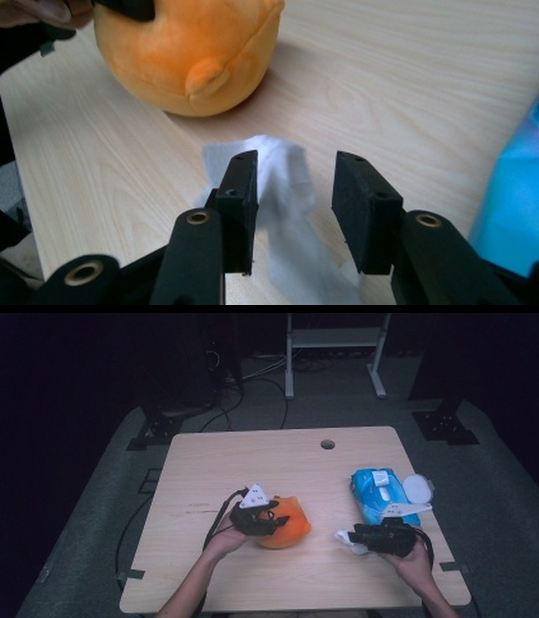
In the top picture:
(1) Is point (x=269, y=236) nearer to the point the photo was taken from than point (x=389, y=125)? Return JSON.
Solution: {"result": true}
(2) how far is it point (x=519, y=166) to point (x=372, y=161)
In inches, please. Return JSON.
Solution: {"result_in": 3.1}
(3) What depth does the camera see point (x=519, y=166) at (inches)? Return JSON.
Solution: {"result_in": 4.0}
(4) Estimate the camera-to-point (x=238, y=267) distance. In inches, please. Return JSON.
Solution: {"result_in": 2.8}
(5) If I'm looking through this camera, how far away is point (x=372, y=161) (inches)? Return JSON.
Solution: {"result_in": 7.0}
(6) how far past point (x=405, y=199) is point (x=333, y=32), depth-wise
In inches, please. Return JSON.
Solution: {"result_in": 4.5}
